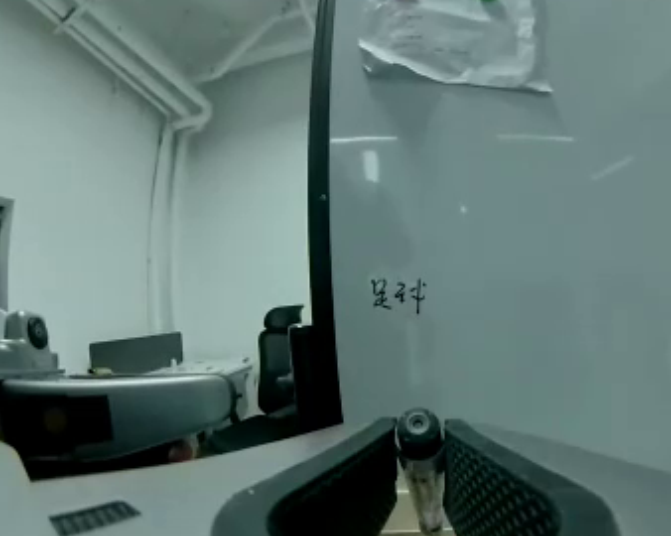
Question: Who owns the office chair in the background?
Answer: I can't tell from the photo who owns that chair.

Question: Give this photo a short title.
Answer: Robot Gripper at a Whiteboard

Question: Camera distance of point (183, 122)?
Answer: 252 cm

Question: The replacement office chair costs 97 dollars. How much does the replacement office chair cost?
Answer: 97 dollars

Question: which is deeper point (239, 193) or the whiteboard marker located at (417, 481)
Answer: point (239, 193)

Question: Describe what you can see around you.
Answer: My gripper is holding a pen-like object upright in front of a whiteboard that has some handwritten characters and a sheet of paper on it. To the left, there is a room with pale walls, pipes running up to the ceiling, a black office chair and some tables with equipment.

